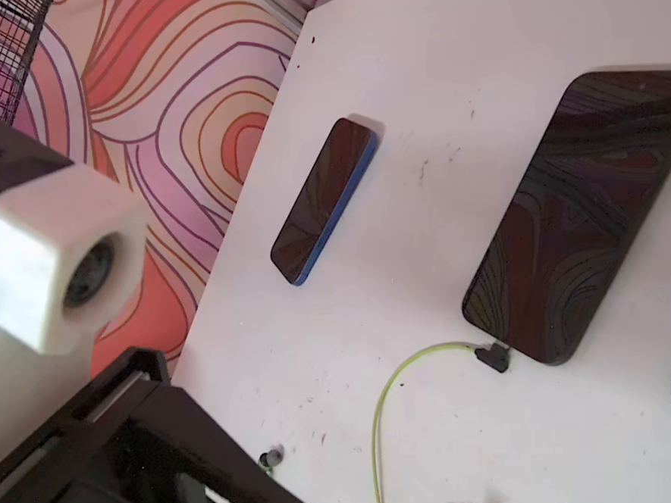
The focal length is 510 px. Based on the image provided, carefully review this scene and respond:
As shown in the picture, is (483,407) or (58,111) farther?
(58,111)

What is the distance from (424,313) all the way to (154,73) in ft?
1.552

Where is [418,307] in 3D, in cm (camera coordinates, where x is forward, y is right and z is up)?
(35.7, 5.5, -3.7)

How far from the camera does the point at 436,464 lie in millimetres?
303

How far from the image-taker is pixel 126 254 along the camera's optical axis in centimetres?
11.9

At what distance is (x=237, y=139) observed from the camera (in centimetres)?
69.9

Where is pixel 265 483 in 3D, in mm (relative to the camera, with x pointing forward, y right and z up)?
(148, -22, -65)

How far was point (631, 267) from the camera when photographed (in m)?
0.265

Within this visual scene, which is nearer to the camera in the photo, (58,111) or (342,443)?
(342,443)

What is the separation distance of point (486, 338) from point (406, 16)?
1.049ft

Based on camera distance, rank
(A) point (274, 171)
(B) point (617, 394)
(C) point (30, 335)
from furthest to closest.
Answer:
1. (A) point (274, 171)
2. (B) point (617, 394)
3. (C) point (30, 335)

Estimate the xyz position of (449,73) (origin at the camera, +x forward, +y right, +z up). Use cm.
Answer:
(42.3, 8.8, 13.1)

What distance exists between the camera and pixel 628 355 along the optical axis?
25.1cm

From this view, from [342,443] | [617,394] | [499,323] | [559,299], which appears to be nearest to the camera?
[617,394]

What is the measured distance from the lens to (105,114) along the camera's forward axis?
606 mm

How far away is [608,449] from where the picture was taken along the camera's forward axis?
0.792 feet

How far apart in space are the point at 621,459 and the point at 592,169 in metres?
0.139

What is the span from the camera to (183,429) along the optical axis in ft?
0.511

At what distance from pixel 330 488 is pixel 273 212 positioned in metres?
0.293

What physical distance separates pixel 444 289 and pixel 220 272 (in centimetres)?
34.7

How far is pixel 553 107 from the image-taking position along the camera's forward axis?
1.100 feet

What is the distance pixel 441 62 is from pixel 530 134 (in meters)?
0.125

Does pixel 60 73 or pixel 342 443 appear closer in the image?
pixel 342 443
